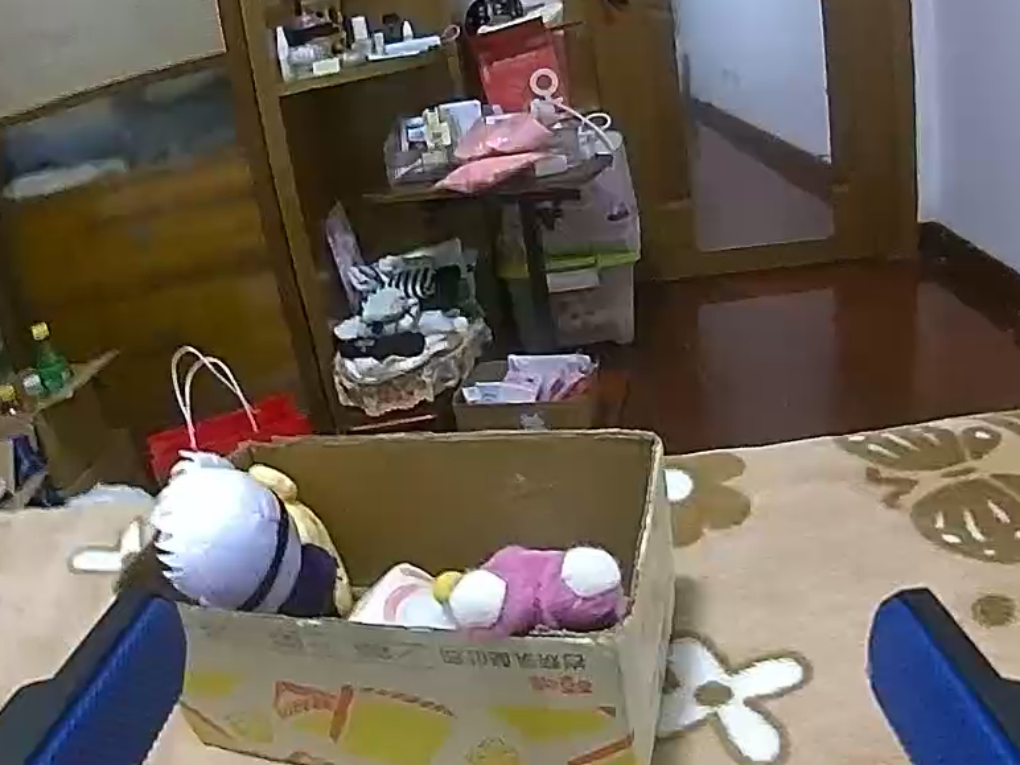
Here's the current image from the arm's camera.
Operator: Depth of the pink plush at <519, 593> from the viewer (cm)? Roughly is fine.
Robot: ~28 cm
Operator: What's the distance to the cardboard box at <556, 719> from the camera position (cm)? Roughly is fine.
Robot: ~30 cm
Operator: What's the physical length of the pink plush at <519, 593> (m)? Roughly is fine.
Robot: ~0.06 m
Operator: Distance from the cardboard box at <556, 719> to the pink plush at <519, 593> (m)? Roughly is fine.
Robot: ~0.06 m
